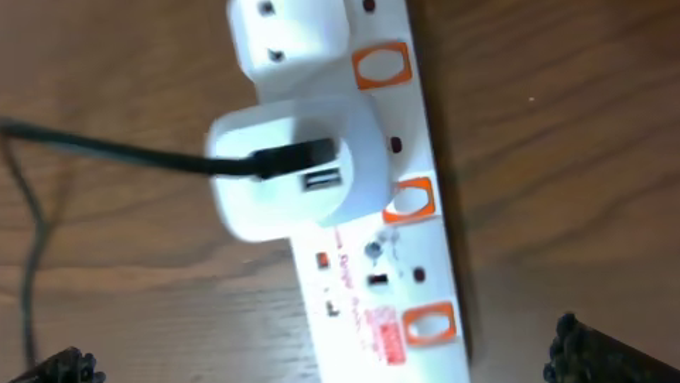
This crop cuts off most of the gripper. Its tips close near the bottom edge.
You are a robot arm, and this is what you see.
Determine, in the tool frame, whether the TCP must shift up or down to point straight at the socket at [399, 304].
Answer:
down
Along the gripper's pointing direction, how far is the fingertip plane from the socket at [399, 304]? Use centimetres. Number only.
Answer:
8.6
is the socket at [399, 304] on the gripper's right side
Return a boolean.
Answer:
true
